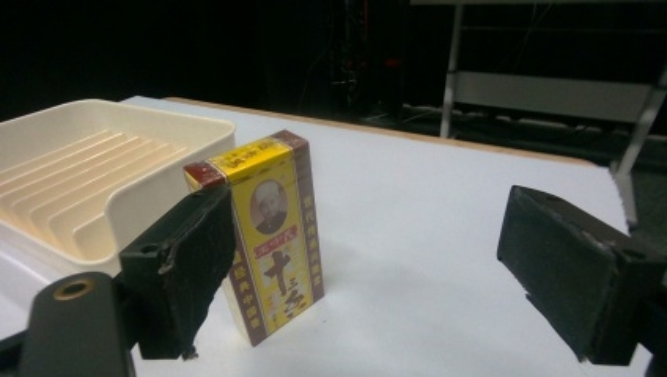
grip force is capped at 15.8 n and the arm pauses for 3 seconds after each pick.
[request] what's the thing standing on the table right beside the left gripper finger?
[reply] it's a small yellow and dark red box with a portrait and chinese writing on it.
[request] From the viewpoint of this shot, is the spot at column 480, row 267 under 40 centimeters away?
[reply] yes
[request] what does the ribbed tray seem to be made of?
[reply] it seems to be made of plastic.
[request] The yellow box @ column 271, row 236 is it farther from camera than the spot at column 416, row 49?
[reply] no
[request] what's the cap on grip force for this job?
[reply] the grip force is capped at 15.8 n.
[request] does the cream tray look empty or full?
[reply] it looks empty
